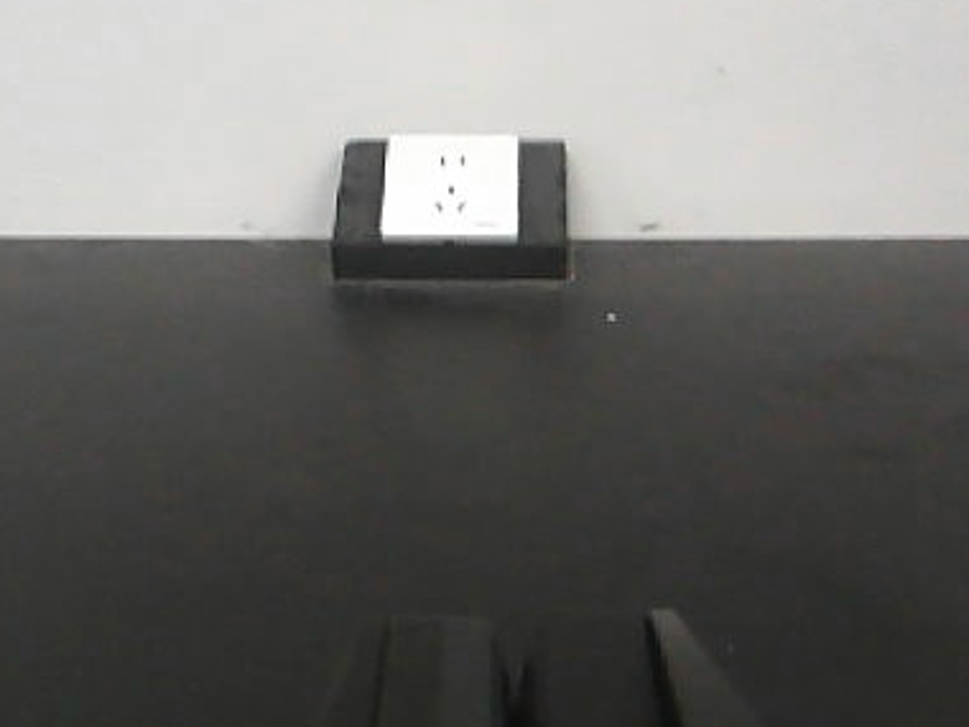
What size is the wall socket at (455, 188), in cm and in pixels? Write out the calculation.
Actual span ≈ 8.5 cm
Opposite edges: (383, 188), (518, 188)
Apparent span = 518 − 383 = 135 px
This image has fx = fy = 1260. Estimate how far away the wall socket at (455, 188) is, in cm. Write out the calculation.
Depth = focal length × actual span ÷ apparent span = 1260 × 8.5 ÷ 135 = 79.3 cm
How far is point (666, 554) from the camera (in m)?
0.485
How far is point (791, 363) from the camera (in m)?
0.655
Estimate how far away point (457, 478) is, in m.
0.544
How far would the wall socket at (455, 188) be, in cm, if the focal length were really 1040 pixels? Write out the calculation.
Depth = focal length × actual span ÷ apparent span = 1040 × 8.5 ÷ 135 = 65.5 cm
